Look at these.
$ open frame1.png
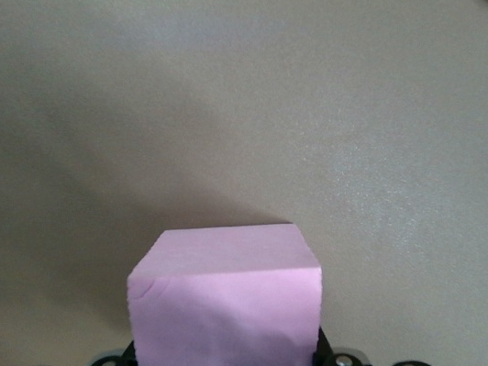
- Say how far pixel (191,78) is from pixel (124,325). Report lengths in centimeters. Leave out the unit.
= 12.0
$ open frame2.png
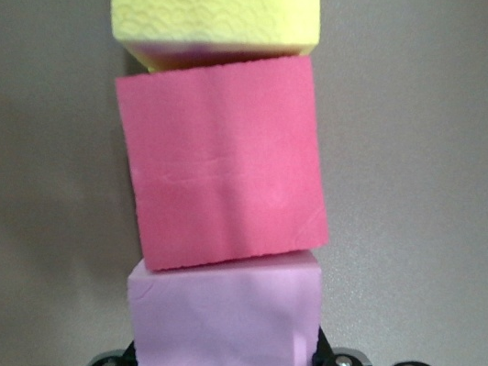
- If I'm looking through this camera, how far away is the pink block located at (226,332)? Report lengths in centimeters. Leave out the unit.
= 11.0
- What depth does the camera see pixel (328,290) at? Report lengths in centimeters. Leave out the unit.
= 17.6
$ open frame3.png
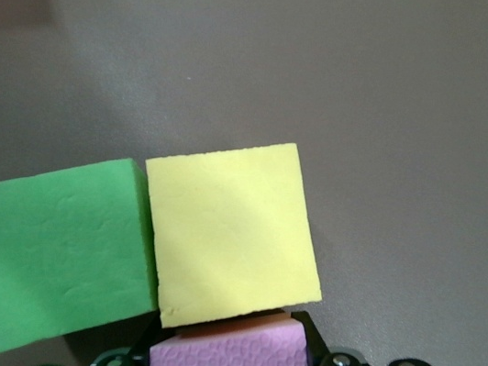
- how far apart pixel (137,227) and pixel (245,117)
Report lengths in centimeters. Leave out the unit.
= 10.2
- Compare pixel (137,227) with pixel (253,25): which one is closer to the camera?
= pixel (137,227)
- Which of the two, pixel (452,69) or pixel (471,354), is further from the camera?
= pixel (452,69)
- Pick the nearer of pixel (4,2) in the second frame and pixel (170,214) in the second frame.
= pixel (170,214) in the second frame
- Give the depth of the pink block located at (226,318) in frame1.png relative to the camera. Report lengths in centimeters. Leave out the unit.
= 10.9
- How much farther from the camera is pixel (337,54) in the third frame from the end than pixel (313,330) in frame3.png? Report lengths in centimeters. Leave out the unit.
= 2.6
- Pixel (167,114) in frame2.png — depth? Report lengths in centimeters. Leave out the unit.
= 10.7
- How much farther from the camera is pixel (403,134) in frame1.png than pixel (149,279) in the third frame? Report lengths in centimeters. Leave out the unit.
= 3.5
